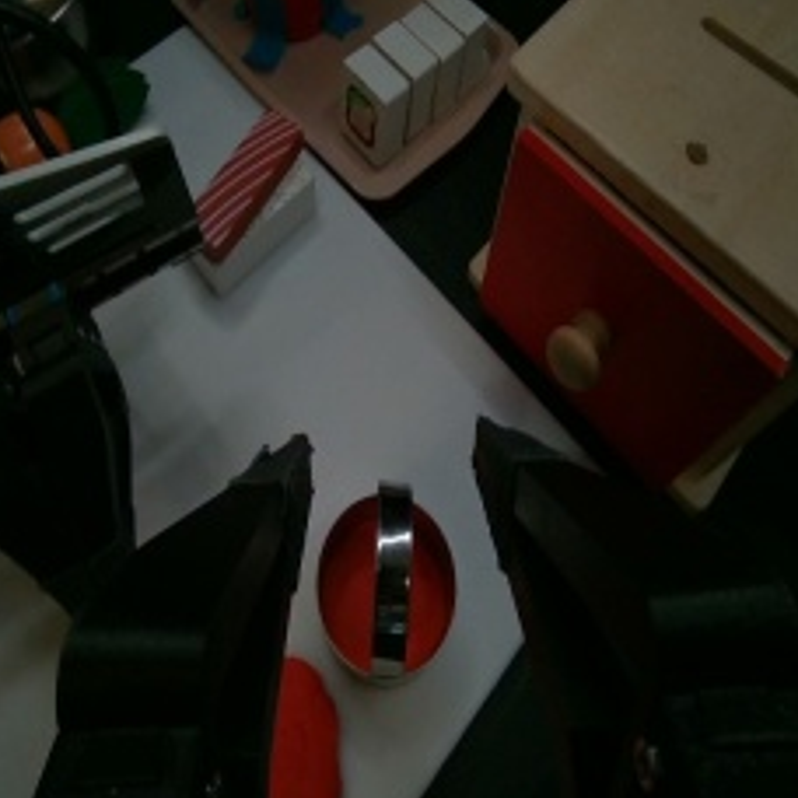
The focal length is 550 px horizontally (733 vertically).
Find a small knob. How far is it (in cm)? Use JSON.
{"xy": [575, 348], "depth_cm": 22.5}
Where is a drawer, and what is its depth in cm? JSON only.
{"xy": [638, 341], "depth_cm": 21.9}
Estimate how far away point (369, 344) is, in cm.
29.5
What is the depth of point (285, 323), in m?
0.301
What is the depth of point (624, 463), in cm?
26.7
